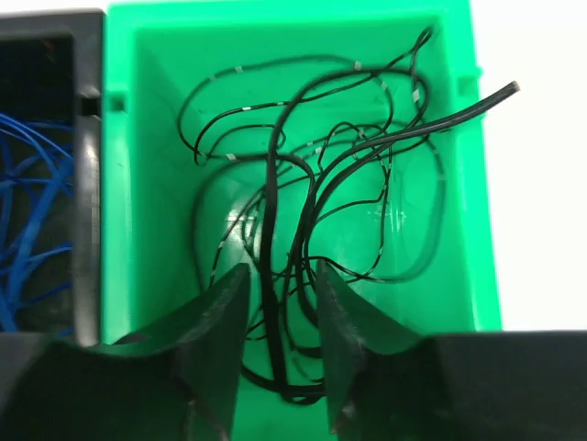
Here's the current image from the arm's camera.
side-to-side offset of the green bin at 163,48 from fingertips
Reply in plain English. About 1.6 inches to the left, I think.
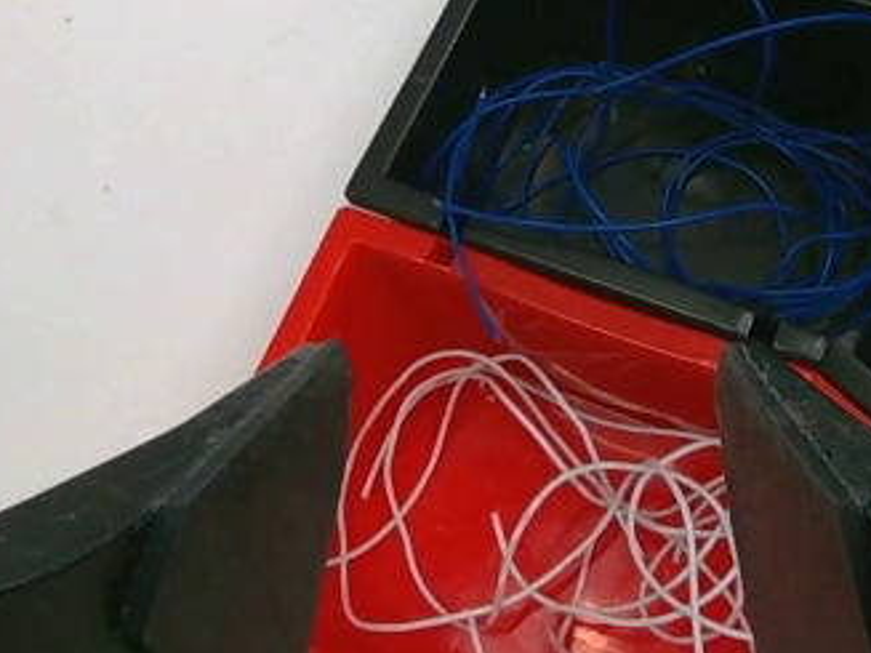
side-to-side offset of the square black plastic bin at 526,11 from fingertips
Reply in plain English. About 0.3 inches to the left, I think.
